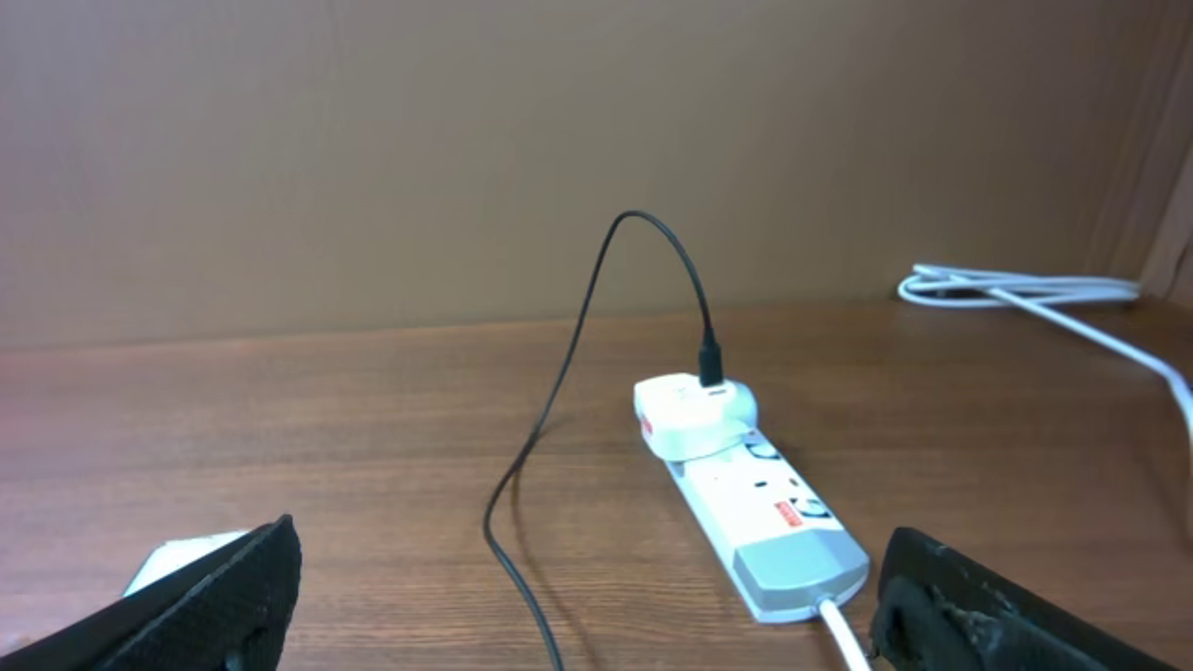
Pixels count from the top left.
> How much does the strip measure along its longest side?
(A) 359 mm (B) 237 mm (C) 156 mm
(C) 156 mm
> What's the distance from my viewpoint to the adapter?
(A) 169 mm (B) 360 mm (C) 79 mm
(B) 360 mm
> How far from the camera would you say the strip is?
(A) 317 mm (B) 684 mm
(A) 317 mm
